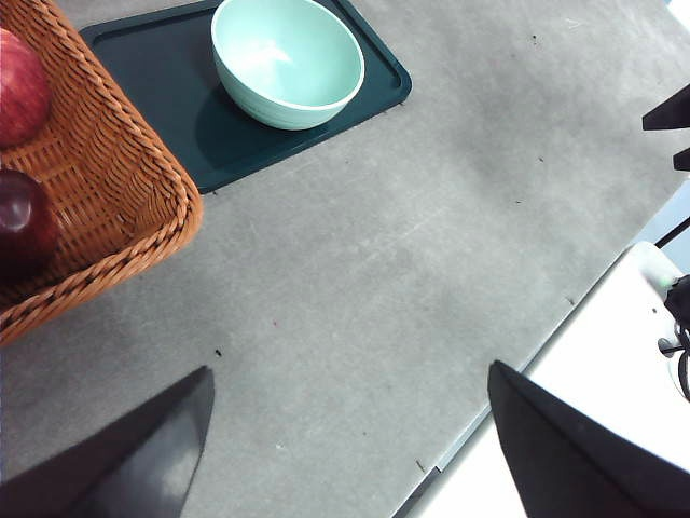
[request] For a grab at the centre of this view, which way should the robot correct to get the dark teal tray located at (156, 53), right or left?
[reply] Left.
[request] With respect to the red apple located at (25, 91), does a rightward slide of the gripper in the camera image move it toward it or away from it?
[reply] Away from it.
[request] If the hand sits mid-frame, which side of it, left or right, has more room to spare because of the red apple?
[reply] Right.
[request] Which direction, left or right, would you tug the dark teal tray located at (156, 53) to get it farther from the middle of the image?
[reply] Left.
